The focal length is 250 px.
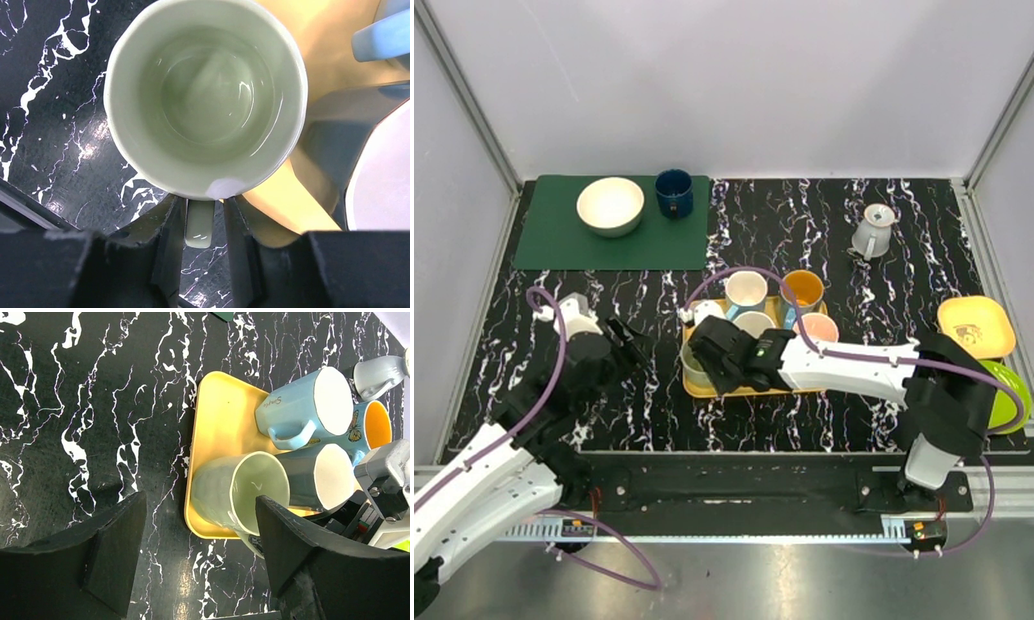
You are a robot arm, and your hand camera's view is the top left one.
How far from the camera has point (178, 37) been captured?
0.123 m

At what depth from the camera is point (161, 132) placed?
0.461 feet

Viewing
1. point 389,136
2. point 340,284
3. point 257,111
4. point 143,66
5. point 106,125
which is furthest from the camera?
point 106,125

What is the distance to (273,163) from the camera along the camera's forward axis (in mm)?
113

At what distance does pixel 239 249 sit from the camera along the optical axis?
81 millimetres

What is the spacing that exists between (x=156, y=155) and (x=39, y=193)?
15.5 centimetres

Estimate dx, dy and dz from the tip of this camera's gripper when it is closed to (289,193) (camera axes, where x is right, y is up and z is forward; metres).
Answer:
(0.070, -0.011, 0.058)

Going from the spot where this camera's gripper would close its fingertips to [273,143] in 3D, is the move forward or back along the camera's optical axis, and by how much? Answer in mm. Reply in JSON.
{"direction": "back", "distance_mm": 30}

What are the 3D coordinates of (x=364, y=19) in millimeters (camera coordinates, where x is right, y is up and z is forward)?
(110, 96, 175)

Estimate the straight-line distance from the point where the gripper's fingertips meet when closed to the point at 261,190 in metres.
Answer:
0.075

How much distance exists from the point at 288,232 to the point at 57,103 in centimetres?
19.8

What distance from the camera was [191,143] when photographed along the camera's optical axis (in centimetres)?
15.2

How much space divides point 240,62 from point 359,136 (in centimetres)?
7.7

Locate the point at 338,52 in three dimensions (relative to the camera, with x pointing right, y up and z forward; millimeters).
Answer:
(95, 75, 180)

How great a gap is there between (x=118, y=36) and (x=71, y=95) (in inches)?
2.30

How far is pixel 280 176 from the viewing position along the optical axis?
0.670ft

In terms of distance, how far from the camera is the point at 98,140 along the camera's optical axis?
0.669 feet

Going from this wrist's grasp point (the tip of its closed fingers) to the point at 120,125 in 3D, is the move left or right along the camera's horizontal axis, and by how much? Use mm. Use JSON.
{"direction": "left", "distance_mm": 37}

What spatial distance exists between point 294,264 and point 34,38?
229 mm

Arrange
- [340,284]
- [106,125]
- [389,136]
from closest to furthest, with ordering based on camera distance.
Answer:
1. [340,284]
2. [389,136]
3. [106,125]

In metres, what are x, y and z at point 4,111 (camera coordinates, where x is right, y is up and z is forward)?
(-0.164, 0.036, 0.200)

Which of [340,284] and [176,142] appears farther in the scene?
[176,142]

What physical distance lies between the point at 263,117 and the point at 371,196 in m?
0.064

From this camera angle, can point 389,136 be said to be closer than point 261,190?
Yes

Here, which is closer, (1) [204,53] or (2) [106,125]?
(1) [204,53]

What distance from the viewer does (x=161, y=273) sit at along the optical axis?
6.5 centimetres

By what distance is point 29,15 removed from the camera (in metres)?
0.182
